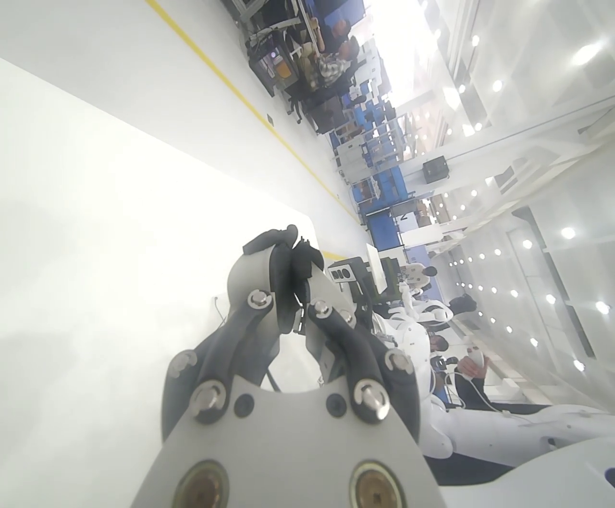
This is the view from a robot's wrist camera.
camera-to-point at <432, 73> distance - 199.5 inches
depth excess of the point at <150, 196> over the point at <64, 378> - 5.4 inches
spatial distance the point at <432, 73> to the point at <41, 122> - 284.2 inches
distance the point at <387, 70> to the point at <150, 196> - 249.3 inches
